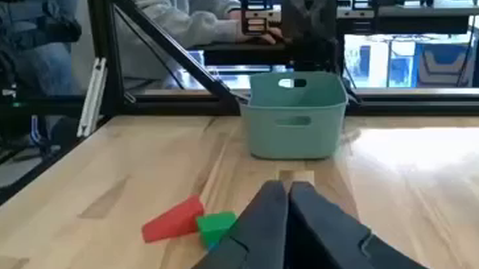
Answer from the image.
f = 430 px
Scanning the gripper right-to-left across the camera view, does it line up with the green block @ (x=215, y=223) before or after crossing where it is now?
A: after B: before
A
If the gripper needs to reach the red block @ (x=174, y=224), does it go left or right from the camera's viewpoint?
A: right B: left
B
